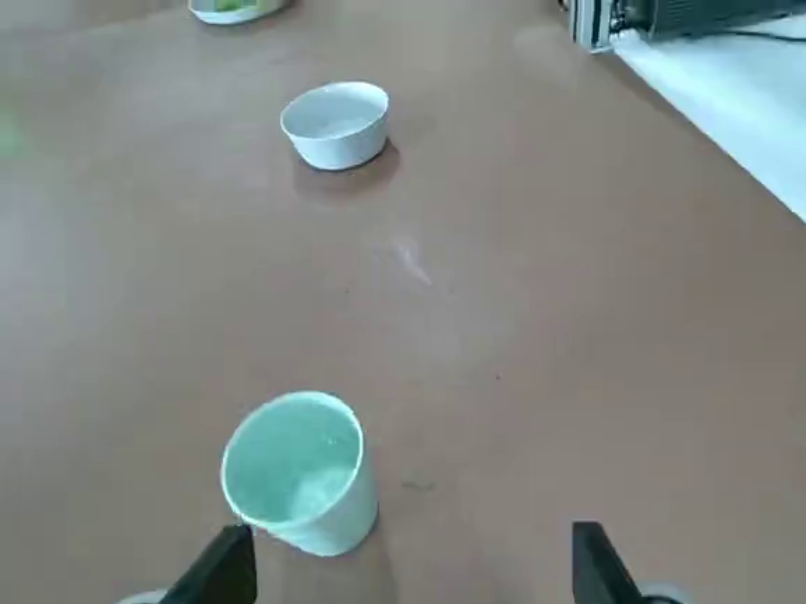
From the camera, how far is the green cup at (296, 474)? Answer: Its depth is about 13.5 inches.
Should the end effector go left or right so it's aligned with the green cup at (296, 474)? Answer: Left, as far as I can tell.
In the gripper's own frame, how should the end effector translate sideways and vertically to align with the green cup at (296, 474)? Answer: It's 3.5 inches left and 2.2 inches down in the gripper's frame.
